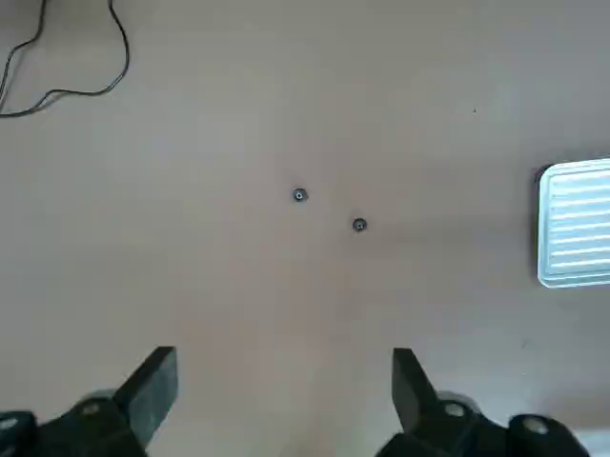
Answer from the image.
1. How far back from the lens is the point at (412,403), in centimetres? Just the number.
11.1
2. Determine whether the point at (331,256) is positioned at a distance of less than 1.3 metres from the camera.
Yes.
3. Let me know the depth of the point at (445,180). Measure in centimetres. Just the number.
57.1
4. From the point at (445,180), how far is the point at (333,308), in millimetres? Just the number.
275
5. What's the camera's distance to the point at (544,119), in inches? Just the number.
21.5
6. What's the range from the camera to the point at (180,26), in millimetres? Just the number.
535
